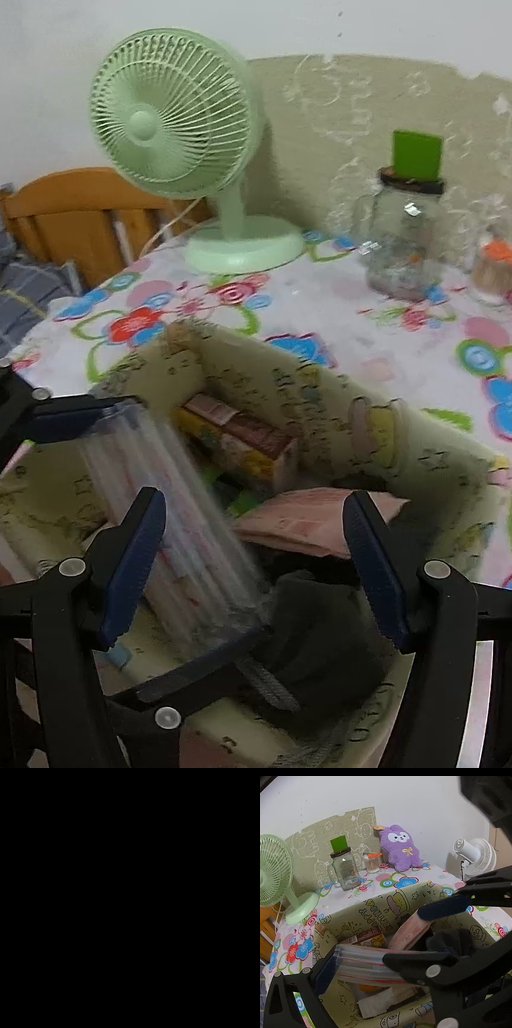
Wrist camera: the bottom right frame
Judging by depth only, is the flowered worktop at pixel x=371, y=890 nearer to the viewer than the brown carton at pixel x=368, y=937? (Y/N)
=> N.
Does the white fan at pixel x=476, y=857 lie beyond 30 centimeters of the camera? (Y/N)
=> Y.
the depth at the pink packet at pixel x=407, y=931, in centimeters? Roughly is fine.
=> Approx. 15 centimeters.
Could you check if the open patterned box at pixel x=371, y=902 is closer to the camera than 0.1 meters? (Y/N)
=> N.
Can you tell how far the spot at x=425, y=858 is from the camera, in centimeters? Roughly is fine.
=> Approx. 63 centimeters.
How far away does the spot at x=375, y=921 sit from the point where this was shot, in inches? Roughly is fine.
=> Approx. 7 inches.
